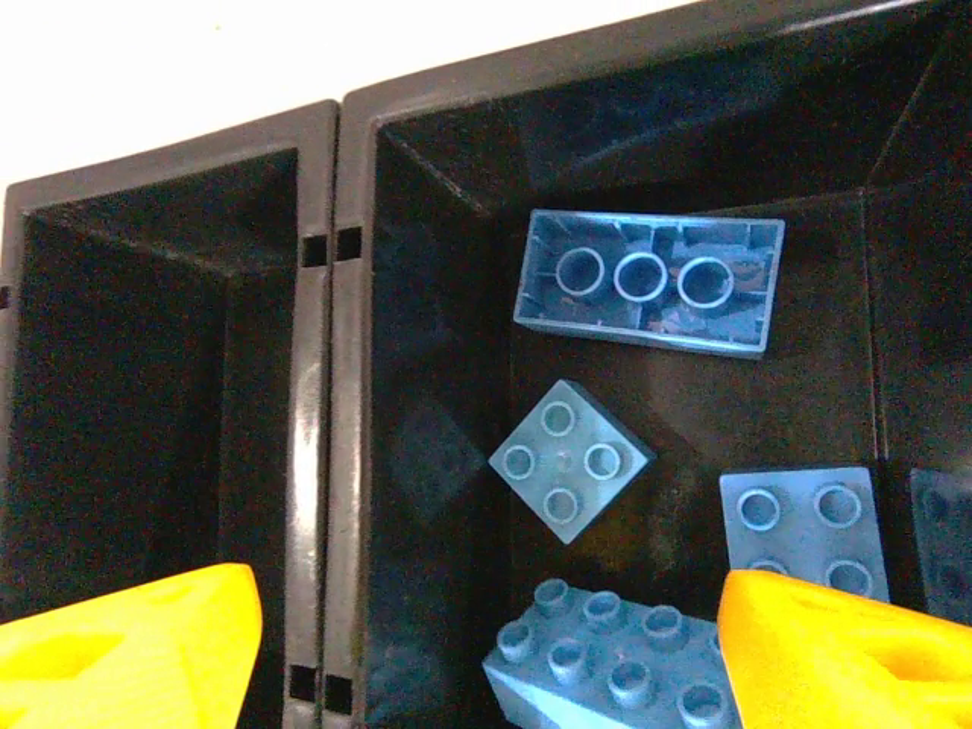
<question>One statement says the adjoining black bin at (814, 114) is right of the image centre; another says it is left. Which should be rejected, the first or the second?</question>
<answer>The second.</answer>
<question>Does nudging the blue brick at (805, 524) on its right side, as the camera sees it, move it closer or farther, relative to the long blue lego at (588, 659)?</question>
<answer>Closer.</answer>
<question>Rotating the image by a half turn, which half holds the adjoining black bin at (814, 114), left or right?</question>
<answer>Left.</answer>
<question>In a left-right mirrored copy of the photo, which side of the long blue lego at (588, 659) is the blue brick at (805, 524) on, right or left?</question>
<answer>Left.</answer>
